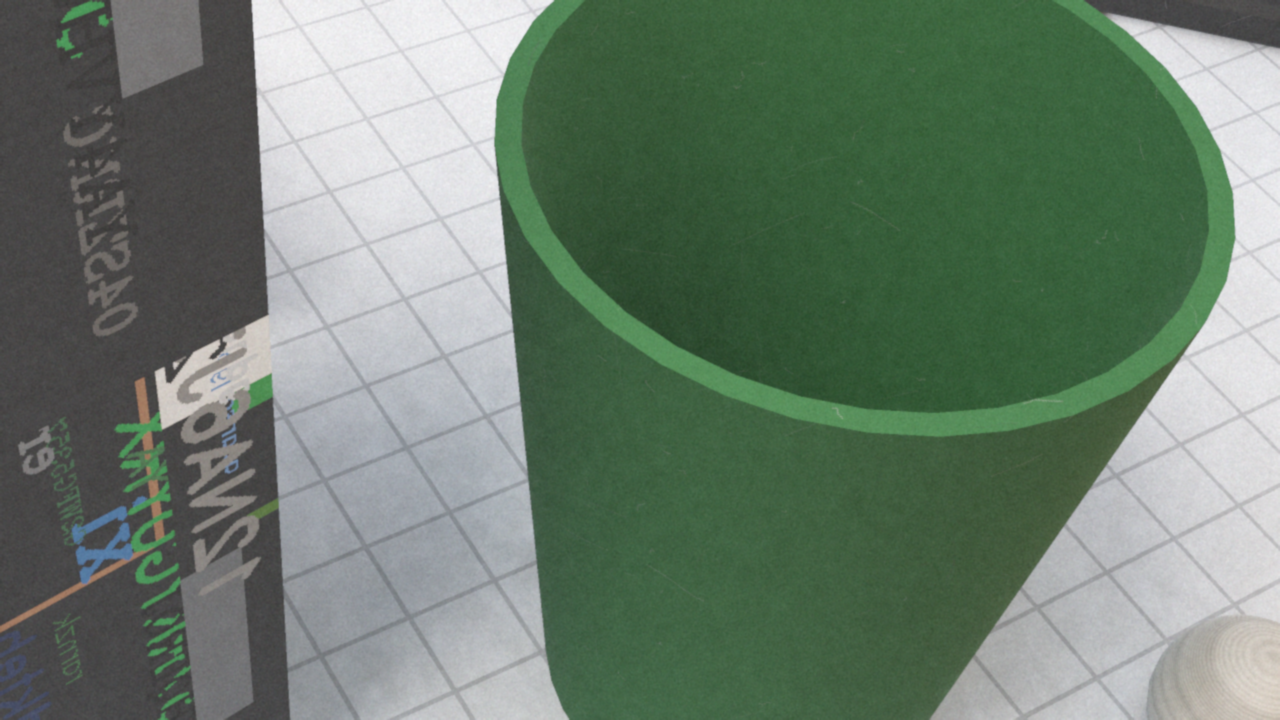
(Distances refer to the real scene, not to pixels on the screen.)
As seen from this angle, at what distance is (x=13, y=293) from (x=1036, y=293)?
139 mm

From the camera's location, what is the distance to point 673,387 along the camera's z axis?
202mm

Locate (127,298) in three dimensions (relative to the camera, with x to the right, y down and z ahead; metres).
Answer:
(-0.048, -0.006, 0.188)

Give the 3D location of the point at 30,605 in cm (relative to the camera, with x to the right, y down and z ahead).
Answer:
(-6.4, 2.6, 20.9)

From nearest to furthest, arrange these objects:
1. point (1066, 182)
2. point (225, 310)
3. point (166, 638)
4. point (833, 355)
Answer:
point (225, 310)
point (166, 638)
point (1066, 182)
point (833, 355)

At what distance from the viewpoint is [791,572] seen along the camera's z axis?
0.728ft

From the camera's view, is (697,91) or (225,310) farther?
(697,91)

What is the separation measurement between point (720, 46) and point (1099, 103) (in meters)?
0.05

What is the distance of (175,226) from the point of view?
18.6cm

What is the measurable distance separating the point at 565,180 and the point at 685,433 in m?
0.05

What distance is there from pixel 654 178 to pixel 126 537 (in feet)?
0.29

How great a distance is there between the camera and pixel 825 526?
0.698 feet

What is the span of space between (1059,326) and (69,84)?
5.52 inches

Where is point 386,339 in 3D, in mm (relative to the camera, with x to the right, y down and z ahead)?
(-42, -3, 334)

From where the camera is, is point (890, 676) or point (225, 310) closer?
point (225, 310)

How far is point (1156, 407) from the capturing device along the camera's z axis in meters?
0.34

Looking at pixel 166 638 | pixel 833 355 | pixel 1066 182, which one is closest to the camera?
pixel 166 638

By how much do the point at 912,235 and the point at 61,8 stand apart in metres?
0.14

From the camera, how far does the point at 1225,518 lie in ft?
1.07

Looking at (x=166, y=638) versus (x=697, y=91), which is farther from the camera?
(x=697, y=91)

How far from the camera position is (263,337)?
0.21 metres

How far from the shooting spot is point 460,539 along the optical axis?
12.14 inches

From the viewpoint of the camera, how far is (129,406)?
19.8 cm
